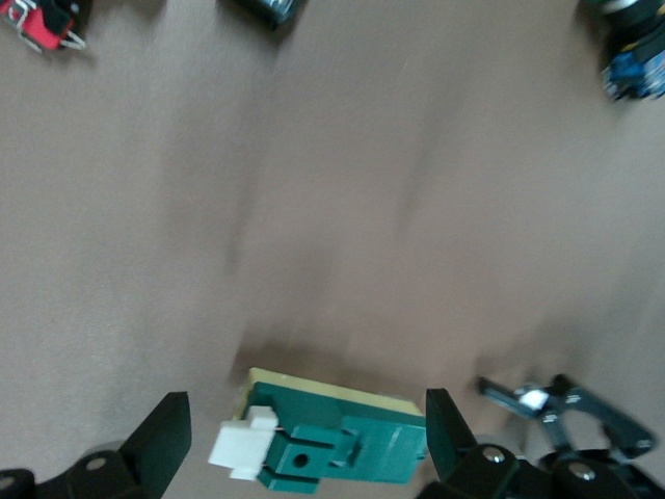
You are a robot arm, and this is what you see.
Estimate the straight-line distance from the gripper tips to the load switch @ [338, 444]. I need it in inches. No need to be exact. That's about 3 in.
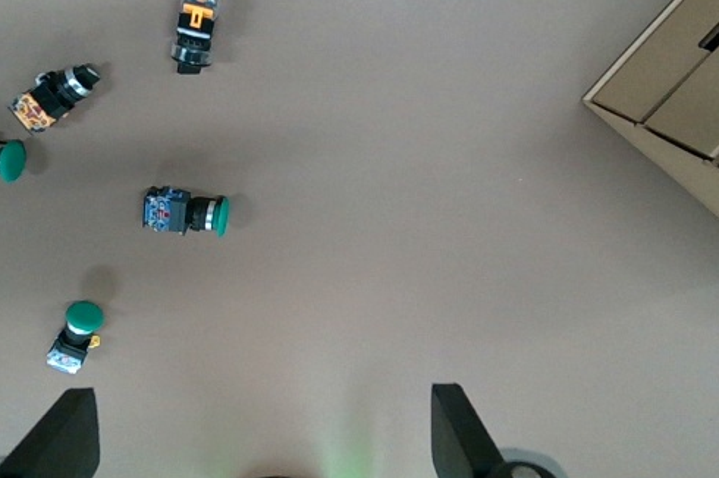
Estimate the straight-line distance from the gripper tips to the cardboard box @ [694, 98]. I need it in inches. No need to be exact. That's about 16 in.
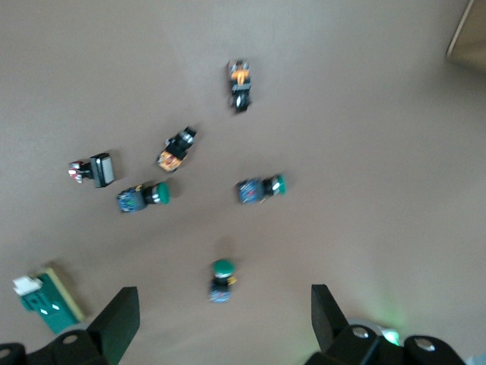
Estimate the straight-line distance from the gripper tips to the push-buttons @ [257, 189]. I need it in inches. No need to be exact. That's about 13 in.
